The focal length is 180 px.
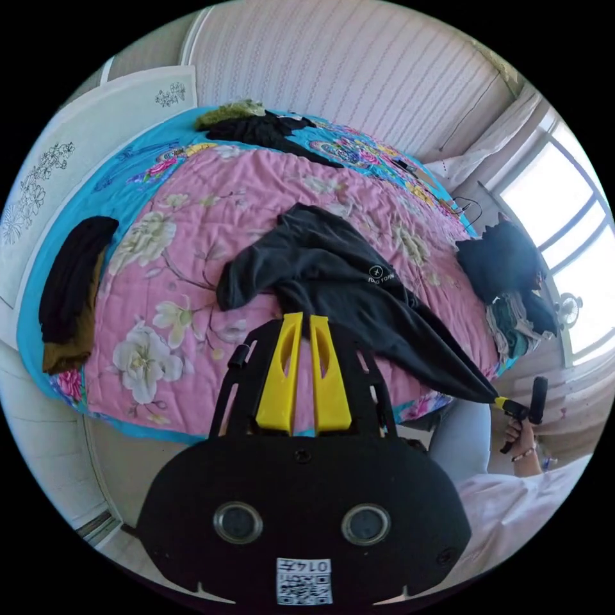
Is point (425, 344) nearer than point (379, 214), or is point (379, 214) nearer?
point (425, 344)

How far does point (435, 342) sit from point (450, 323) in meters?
0.161

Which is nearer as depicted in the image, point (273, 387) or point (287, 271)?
point (273, 387)

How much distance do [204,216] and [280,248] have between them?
20.1cm

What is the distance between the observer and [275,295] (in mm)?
299

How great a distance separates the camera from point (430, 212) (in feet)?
2.308

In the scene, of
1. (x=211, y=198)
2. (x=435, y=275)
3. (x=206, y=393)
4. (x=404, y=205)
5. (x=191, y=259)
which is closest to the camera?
(x=206, y=393)

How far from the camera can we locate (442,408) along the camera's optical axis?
1.475 ft

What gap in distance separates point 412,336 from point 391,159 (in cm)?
133.7

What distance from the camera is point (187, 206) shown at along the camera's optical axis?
1.059 feet

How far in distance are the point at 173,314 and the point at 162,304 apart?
2.7 centimetres

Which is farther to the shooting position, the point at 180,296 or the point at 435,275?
the point at 435,275

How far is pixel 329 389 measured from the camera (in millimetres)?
72

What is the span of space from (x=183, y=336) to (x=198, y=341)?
0.98 inches

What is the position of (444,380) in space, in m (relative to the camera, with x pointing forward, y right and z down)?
(0.321, 0.303, 0.153)

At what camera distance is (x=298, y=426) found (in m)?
0.245

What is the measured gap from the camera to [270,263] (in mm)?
298

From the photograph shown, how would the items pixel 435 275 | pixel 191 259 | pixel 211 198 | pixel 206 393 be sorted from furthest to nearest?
pixel 435 275 > pixel 211 198 > pixel 191 259 > pixel 206 393

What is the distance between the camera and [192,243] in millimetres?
292

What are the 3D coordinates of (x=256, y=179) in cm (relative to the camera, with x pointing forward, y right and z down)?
(40.5, -14.9, -37.0)

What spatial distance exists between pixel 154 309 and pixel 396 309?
0.436 meters

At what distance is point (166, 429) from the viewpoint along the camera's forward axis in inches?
7.75

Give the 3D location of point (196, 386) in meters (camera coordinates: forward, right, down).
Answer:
(0.218, -0.164, 0.107)
